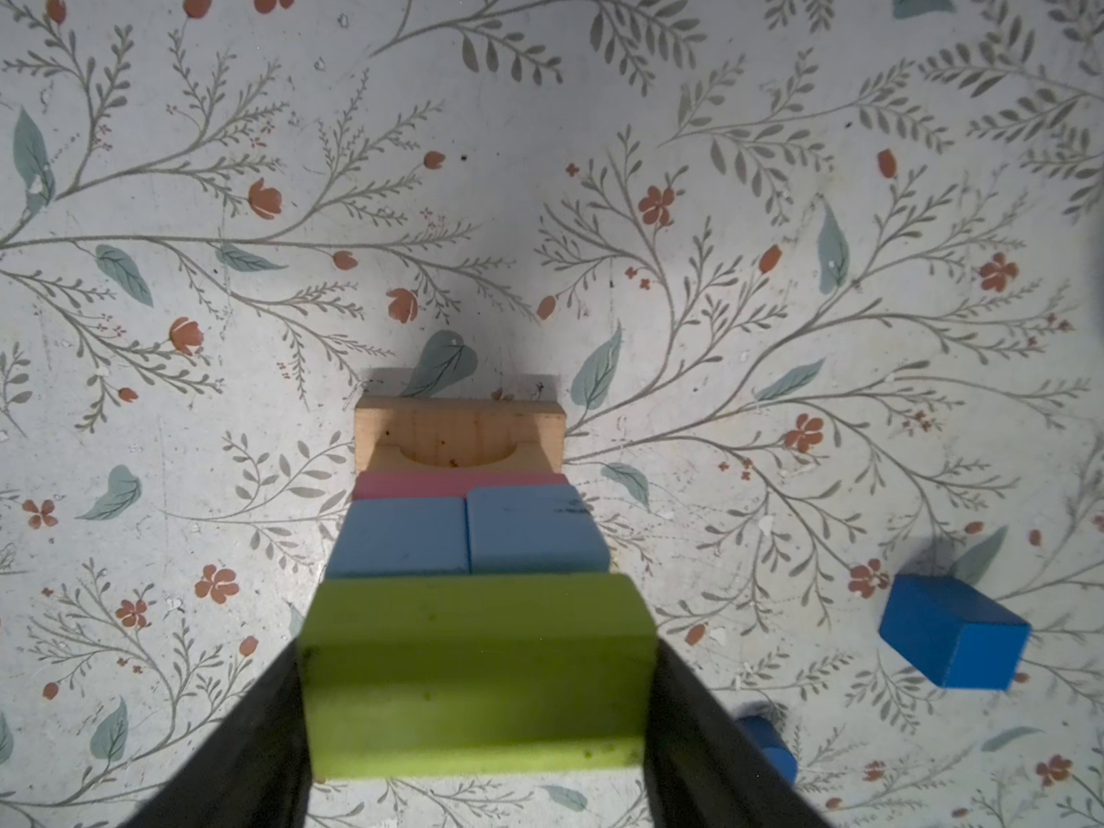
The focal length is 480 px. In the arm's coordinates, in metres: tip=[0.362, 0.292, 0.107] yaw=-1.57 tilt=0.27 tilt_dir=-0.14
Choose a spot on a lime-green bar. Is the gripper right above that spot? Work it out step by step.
Lime-green bar: at (474, 713)
Spot straight below the gripper: (477, 663)
Gap right in the picture ≈ -0.001 m
Gap up in the picture ≈ 0.000 m
Picture right, in the arm's axes = (cos(yaw), sin(yaw)) = (cos(-1.57), sin(-1.57)) = (0.001, -1.000)
Picture up, in the arm's axes = (-sin(yaw), cos(yaw)) = (1.000, 0.001)
Move = gap right × picture right + gap up × picture up = -0.001 × (0.001, -1.000) + 0.000 × (1.000, 0.001) = (0.000, 0.001) m
New position = tip + move = (0.362, 0.292) + (0.000, 0.001) = (0.362, 0.293) m
Distance to move = √(0.000² + 0.001²) = 0.001 m
Lined up (within 0.02 m)? 0.001 < 0.02, so yes
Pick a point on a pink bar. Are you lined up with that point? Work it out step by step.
Pink bar: at (458, 482)
Spot straight below the gripper: (477, 663)
Gap right in the picture ≈ -0.003 m
Gap up in the picture ≈ 0.017 m
Picture right, in the arm's axes = (cos(yaw), sin(yaw)) = (cos(-1.57), sin(-1.57)) = (0.001, -1.000)
Picture up, in the arm's axes = (-sin(yaw), cos(yaw)) = (1.000, 0.001)
Move = gap right × picture right + gap up × picture up = -0.003 × (0.001, -1.000) + 0.017 × (1.000, 0.001) = (0.017, 0.003) m
New position = tip + move = (0.362, 0.292) + (0.017, 0.003) = (0.379, 0.295) m
Distance to move = √(0.017² + 0.003²) = 0.017 m
Lined up (within 0.02 m)? 0.017 < 0.02, so yes
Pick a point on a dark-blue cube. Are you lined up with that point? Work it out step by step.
Dark-blue cube: at (953, 642)
Spot straight below the gripper: (477, 663)
Gap right in the picture ≈ 0.191 m
Gap up in the picture ≈ -0.062 m (measured in the arm's xy plane; from this camera angle, the point appears above the landing spot)
Picture right, in the arm's axes = (cos(yaw), sin(yaw)) = (cos(-1.57), sin(-1.57)) = (0.001, -1.000)
Picture up, in the arm's axes = (-sin(yaw), cos(yaw)) = (1.000, 0.001)
Move = gap right × picture right + gap up × picture up = 0.191 × (0.001, -1.000) + (-0.062) × (1.000, 0.001) = (-0.062, -0.191) m
New position = tip + move = (0.362, 0.292) + (-0.062, -0.191) = (0.300, 0.101) m
Distance to move = √((-0.062)² + (-0.191)²) = 0.201 m
Lined up (within 0.02 m)? 0.201 ≥ 0.02, so no
